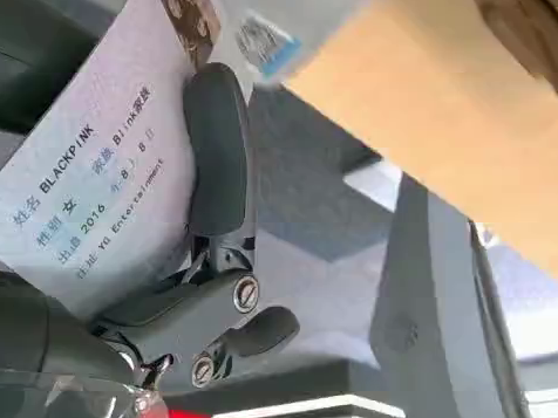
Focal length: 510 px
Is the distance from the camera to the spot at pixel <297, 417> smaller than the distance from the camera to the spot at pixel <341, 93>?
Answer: no
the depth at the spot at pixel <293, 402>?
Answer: approx. 328 cm
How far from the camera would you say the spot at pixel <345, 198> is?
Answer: approx. 165 cm
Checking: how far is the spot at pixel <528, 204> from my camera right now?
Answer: approx. 35 cm
